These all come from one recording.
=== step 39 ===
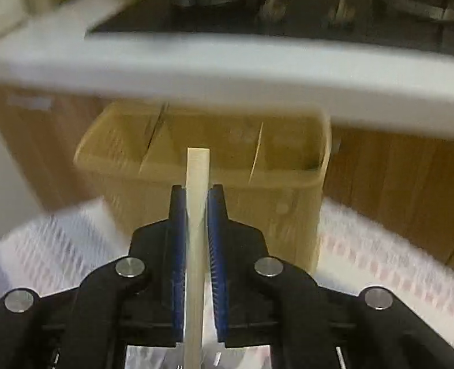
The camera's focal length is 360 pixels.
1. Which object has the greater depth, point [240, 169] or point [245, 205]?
Point [240, 169]
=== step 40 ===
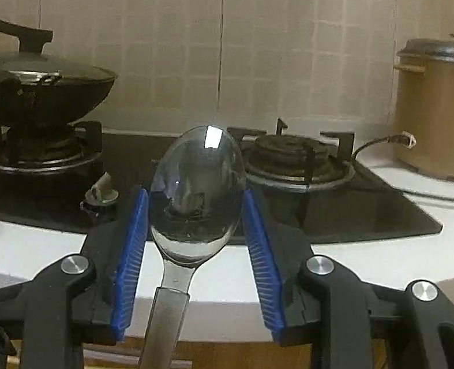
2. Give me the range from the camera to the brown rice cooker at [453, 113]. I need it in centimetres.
52.2 centimetres
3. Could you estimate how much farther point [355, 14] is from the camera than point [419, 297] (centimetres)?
67.6 centimetres
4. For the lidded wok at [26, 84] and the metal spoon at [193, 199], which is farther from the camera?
The lidded wok
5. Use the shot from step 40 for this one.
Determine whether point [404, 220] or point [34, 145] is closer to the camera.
Point [404, 220]
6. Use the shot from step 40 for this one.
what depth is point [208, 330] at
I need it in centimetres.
28.7 centimetres
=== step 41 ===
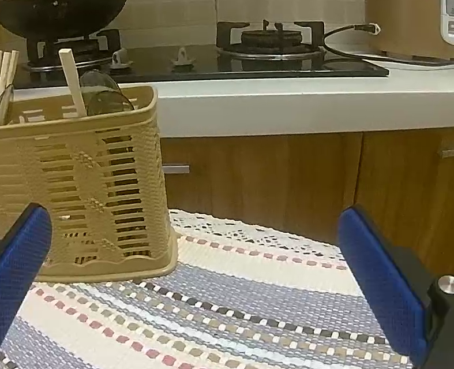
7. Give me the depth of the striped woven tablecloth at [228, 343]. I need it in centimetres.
22.8 centimetres
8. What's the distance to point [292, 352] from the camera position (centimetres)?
21.6 centimetres
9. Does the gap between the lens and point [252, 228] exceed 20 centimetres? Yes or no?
Yes
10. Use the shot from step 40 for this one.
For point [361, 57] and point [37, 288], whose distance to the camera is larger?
Point [361, 57]
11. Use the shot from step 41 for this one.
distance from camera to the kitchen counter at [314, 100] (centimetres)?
39.5 centimetres
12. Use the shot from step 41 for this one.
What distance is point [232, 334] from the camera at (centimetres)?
23.4 centimetres
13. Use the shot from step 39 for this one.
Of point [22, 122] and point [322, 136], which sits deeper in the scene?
Point [22, 122]
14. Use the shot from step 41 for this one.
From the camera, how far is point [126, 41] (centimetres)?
90.6 centimetres
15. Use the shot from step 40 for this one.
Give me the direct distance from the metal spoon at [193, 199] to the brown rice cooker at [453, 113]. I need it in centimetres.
58.1 centimetres
